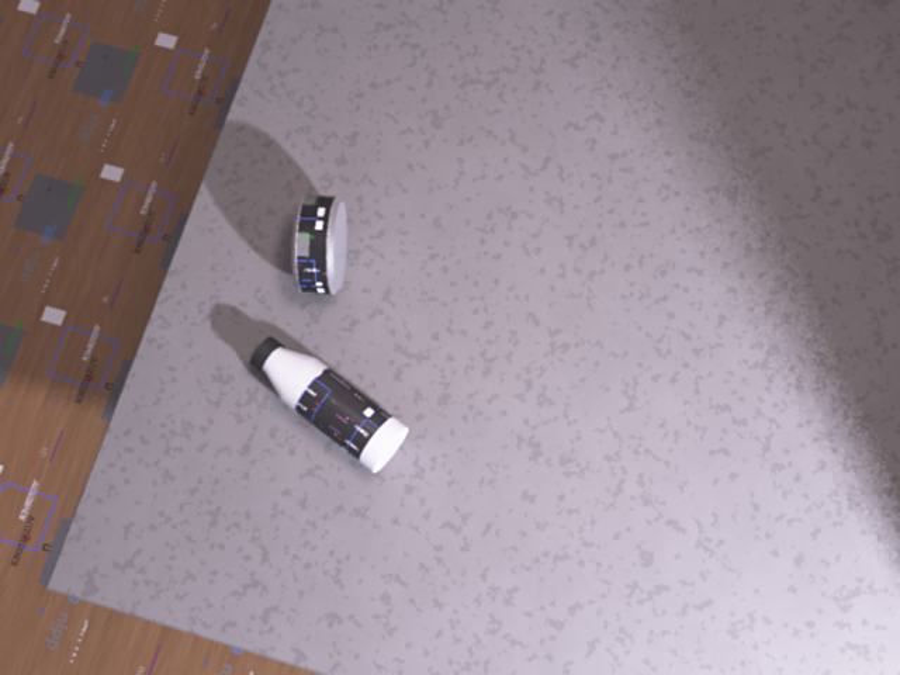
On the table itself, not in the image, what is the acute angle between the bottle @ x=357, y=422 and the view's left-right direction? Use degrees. 37 deg.
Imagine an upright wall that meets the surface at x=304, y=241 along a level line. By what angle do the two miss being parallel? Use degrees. 74 deg.
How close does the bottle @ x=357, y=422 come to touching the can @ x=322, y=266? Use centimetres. 4.5 cm.
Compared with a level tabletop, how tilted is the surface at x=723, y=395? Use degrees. 0 deg.
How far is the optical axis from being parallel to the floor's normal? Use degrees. 15 deg.
